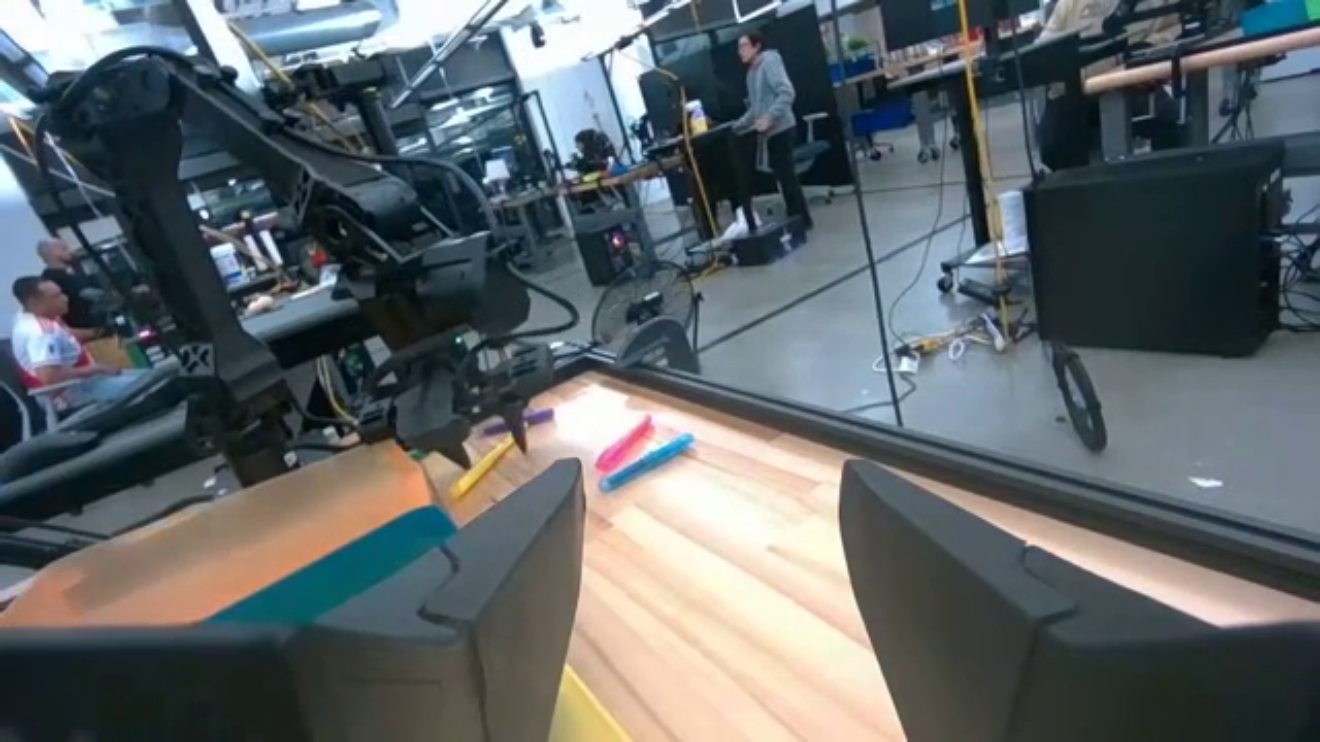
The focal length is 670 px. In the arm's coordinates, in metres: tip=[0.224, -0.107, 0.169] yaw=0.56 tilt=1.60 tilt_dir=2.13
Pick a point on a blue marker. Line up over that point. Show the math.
Blue marker: at (681, 444)
Going straight down, the gripper lands: below the picture
Error right in the picture ≈ -0.039 m
Error up in the picture ≈ 0.405 m
Picture right, in the arm's axes = (cos(yaw), sin(yaw)) = (cos(0.56), sin(0.56)) = (0.847, 0.531)
Picture up, in the arm's axes = (-sin(yaw), cos(yaw)) = (-0.531, 0.847)
Move = error right * picture right + error up * picture up = -0.039 * (0.847, 0.531) + 0.405 * (-0.531, 0.847) = (-0.248, 0.322) m
New position = tip + move = (0.224, -0.107) + (-0.248, 0.322) = (-0.024, 0.215) m
Length of the move = sqrt((-0.248)^2 + 0.322^2) = 0.406 m
Already lined up (within 0.02 m)? 0.406 >= 0.02, so no
